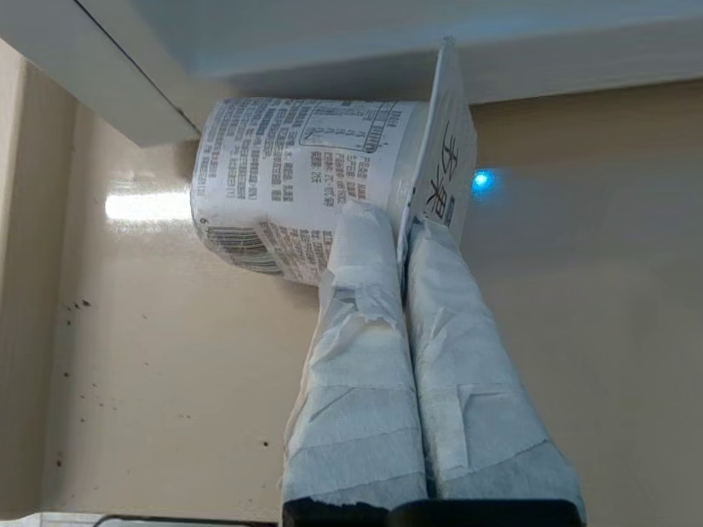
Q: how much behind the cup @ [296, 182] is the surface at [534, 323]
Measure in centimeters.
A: 3.9 cm
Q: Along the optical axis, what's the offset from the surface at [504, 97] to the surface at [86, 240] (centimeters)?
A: 2.9 cm
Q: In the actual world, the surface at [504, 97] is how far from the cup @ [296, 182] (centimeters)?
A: 7.2 cm
